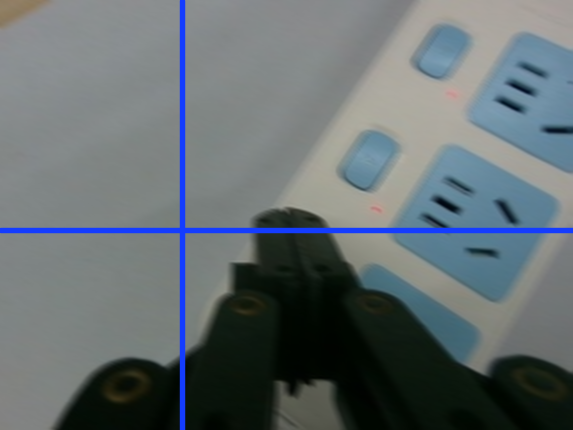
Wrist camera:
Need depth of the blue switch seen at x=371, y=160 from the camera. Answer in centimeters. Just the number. 11.7
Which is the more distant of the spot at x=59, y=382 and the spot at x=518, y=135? spot at x=59, y=382
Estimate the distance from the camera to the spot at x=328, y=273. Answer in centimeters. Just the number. 7.8
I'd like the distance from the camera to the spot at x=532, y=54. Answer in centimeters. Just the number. 12.1
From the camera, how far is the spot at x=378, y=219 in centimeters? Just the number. 11.4
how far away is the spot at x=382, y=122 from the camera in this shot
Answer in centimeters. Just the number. 12.0
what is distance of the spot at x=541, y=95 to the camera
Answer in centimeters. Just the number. 11.8
